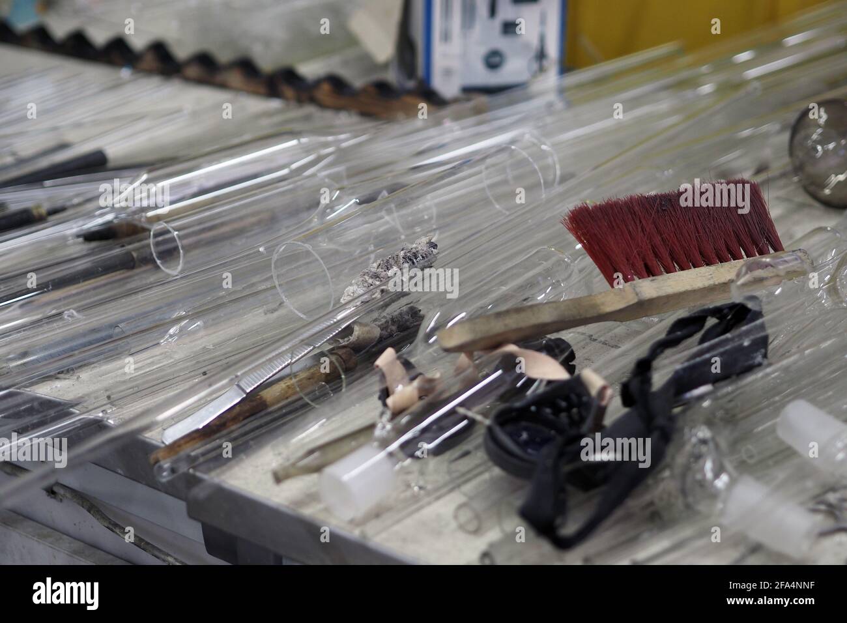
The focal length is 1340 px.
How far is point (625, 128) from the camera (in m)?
1.280
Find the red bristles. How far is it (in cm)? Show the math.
Location: (675, 229)
Opposite edges: (576, 239), (770, 219)
Size in the image = √((770 − 576)² + (239 − 219)²) = 195 px
Actual size ≈ 14.1 cm
Distance from the camera = focal length × actual size / size in the image = 1340 × 14.1 / 195 = 96.9 cm
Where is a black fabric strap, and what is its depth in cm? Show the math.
Location: (638, 423)
Opposite edges: (535, 528), (748, 307)
Size in the image = √((748 − 535)² + (528 − 307)²) = 307 px
Actual size ≈ 18.0 cm
Distance from the camera = focal length × actual size / size in the image = 1340 × 18.0 / 307 = 78.6 cm
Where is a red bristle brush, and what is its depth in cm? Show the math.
Location: (646, 261)
Opposite edges: (440, 343), (768, 213)
Size in the image = √((768 − 440)² + (343 − 213)²) = 353 px
Actual size ≈ 25.2 cm
Distance from the camera = focal length × actual size / size in the image = 1340 × 25.2 / 353 = 95.7 cm
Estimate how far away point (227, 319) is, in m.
1.009
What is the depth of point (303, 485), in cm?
82.6
